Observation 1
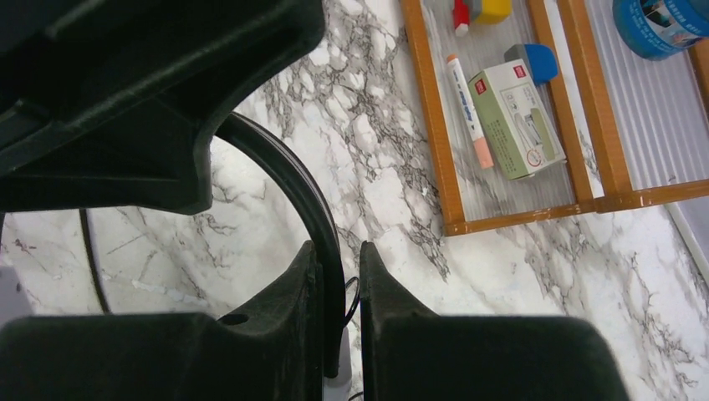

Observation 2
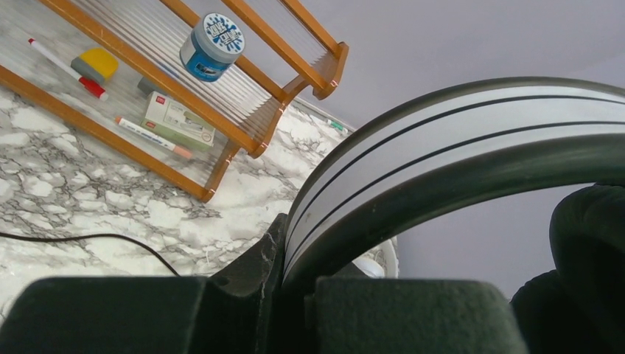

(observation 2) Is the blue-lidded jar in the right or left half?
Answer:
left
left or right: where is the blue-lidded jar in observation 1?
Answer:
right
